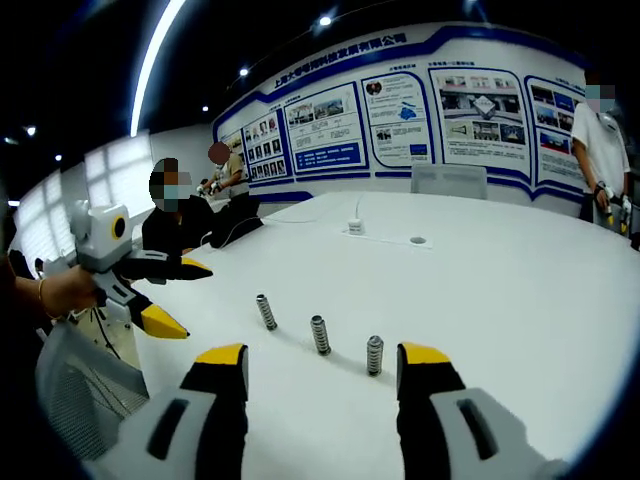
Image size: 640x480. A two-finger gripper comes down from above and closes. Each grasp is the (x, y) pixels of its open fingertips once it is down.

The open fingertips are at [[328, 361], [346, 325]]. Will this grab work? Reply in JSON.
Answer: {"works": false, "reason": "slips"}

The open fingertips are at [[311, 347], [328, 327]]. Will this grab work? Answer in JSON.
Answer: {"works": true}

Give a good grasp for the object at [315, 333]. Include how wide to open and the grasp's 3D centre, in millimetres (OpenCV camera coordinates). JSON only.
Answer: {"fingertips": [[305, 340], [336, 333]], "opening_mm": 37, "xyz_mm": [-3, 105, 228]}

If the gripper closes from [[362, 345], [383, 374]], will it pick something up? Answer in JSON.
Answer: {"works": true}

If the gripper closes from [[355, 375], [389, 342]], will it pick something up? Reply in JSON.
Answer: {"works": true}

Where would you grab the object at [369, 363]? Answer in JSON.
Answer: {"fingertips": [[356, 358], [392, 358]]}

